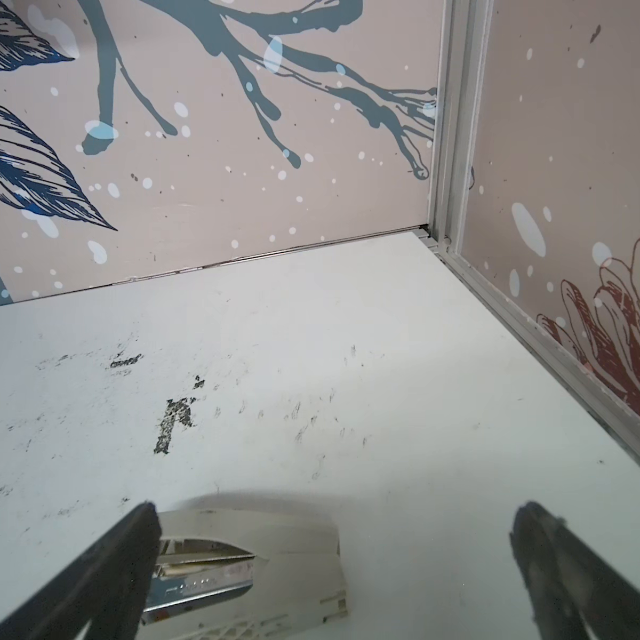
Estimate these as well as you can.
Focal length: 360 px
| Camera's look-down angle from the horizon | 37° |
